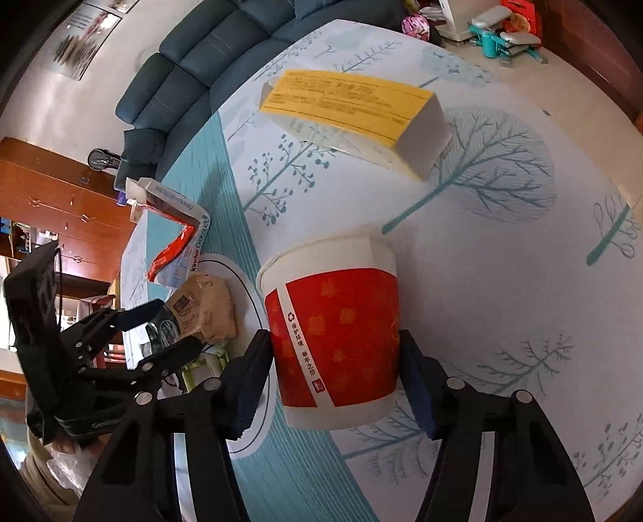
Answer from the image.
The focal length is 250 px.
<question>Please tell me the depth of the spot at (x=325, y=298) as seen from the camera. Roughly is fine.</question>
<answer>9cm</answer>
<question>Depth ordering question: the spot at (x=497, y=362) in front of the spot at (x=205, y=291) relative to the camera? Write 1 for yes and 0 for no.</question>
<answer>1</answer>
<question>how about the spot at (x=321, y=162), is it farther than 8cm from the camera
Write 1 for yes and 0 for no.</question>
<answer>1</answer>
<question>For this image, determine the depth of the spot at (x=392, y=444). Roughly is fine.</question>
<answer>11cm</answer>
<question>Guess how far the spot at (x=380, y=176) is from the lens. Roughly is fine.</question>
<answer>14cm</answer>
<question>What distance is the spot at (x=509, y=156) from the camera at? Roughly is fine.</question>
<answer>10cm</answer>
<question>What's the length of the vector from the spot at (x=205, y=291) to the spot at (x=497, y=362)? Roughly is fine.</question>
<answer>19cm</answer>
